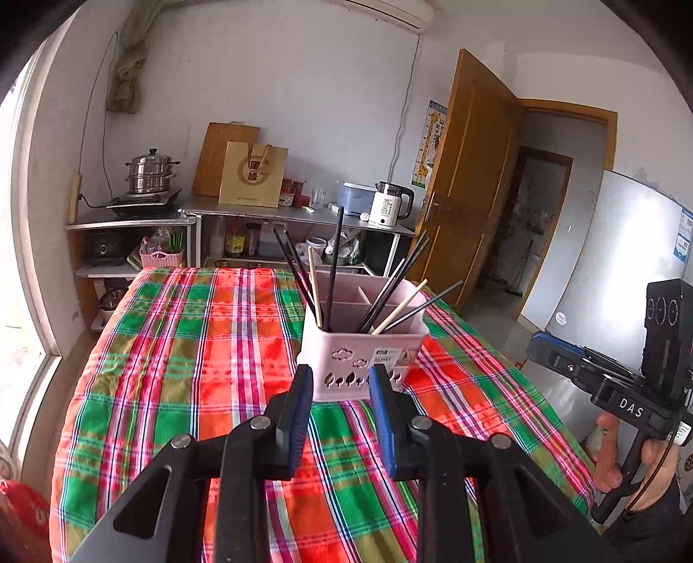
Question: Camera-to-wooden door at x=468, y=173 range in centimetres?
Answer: 136.3

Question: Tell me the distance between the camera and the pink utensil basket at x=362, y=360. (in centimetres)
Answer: 31.8

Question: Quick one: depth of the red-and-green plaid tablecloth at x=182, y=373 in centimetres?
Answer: 30.0

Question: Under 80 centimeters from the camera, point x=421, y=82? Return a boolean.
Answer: false

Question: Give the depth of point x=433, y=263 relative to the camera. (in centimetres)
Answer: 162.7

